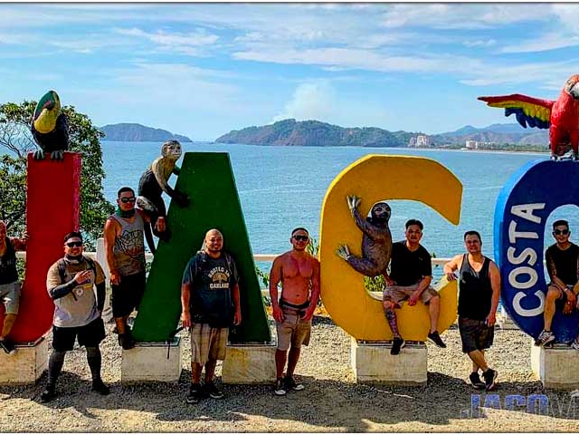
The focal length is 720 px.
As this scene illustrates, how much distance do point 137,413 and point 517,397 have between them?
3.35m

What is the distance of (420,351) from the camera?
6697 millimetres

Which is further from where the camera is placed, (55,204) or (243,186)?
(243,186)

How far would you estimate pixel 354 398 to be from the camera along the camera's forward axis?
253 inches

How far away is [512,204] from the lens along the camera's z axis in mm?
6580

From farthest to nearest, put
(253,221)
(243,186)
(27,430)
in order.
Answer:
1. (243,186)
2. (253,221)
3. (27,430)

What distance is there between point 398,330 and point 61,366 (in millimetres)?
3054

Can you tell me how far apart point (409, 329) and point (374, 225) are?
1.04 meters

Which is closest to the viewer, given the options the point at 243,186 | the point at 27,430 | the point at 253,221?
the point at 27,430

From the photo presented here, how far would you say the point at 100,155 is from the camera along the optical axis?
12.5 meters

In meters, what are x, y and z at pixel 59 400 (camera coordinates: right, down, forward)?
(-2.02, 1.60, 6.33)

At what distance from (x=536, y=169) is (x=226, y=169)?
284 cm

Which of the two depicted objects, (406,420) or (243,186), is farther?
(243,186)

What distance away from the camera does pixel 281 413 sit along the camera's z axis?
608 centimetres

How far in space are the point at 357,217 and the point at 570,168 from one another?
6.70ft

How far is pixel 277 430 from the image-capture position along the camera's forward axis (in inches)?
228

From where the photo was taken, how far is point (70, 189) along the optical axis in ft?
21.8

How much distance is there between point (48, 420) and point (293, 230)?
259cm

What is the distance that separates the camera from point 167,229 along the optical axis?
6.62 metres

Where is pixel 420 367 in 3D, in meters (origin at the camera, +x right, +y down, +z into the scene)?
(1.22, 1.40, 6.69)

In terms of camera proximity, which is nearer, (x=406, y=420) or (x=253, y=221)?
(x=406, y=420)

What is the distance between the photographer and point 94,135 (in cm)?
1219

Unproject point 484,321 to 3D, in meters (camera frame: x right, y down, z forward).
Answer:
(1.76, 0.94, 6.49)
